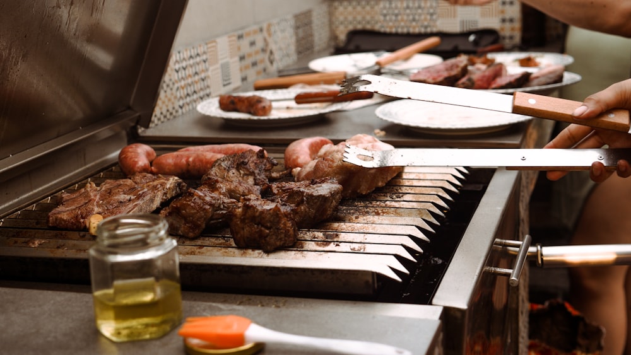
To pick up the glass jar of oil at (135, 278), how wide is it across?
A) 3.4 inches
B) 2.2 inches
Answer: A
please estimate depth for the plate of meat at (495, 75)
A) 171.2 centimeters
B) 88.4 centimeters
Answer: A
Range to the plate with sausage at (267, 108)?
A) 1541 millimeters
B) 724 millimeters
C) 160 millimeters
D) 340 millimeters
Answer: A
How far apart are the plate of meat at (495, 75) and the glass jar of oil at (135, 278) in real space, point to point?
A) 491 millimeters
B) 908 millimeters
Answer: B
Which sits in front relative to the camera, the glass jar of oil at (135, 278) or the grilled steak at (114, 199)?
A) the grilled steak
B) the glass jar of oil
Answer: B
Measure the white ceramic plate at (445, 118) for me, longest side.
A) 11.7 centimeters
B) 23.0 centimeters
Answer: B
